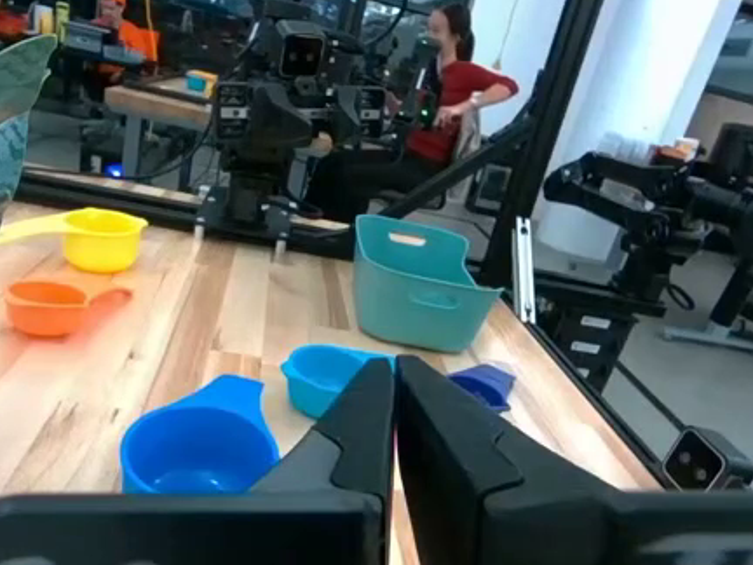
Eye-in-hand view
In image coordinates, the gripper lies on the following side of the blue cup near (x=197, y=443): right.
Which way the teal basket near (x=422, y=304) moves to reach the blue cup, left or right in the image: left.
the depth move for the blue cup to reach the teal basket near (x=422, y=304), relative to the camera, is farther
The vertical direction in the picture that takes the teal basket near (x=422, y=304) to the blue cup is down.
